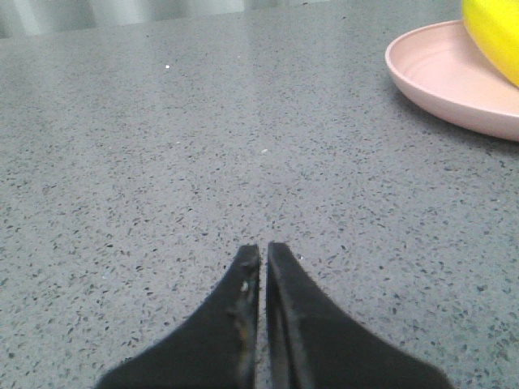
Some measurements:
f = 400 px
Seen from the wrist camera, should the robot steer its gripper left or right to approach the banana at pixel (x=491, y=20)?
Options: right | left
right
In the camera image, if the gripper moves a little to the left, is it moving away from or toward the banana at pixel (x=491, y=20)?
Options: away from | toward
away from
